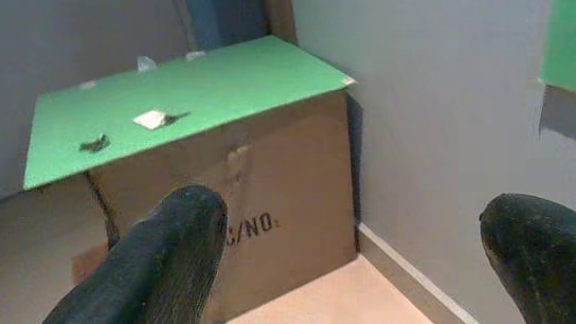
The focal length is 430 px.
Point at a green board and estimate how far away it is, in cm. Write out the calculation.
Location: (244, 79)
Endpoints: (29, 144), (308, 54)
Size in pixels = √((308 − 29)² + (144 − 54)²) = 293 px
Physical size ≈ 57.9 cm
Distance from the camera = focal length × physical size ÷ size in pixels = 430 × 57.9 ÷ 293 = 85.0 cm
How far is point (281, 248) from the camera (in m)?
0.951
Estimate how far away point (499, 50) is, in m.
0.546
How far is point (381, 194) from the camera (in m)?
0.942
